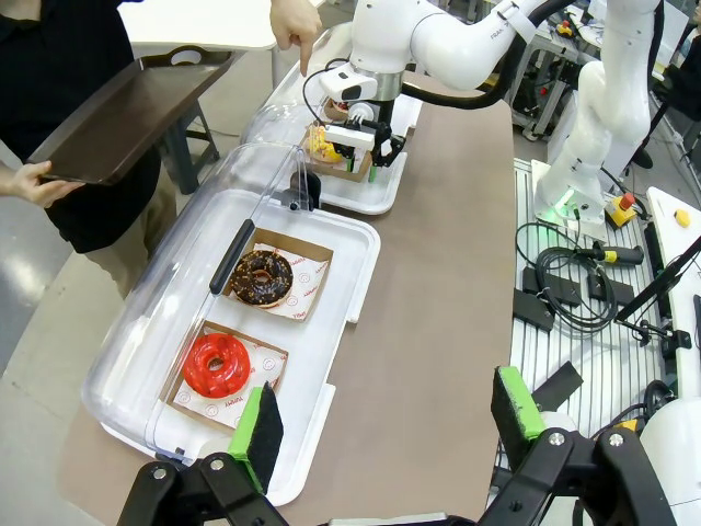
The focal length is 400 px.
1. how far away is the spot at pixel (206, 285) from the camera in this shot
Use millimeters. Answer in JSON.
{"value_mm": 596}
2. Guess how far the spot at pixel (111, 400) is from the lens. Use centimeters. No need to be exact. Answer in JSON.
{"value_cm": 47}
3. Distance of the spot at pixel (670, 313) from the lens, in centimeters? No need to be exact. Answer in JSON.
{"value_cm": 78}
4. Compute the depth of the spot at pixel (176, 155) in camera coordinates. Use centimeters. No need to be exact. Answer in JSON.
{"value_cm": 169}
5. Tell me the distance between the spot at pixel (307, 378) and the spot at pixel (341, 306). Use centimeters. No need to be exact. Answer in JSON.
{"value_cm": 12}
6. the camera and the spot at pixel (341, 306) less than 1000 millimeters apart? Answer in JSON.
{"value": true}
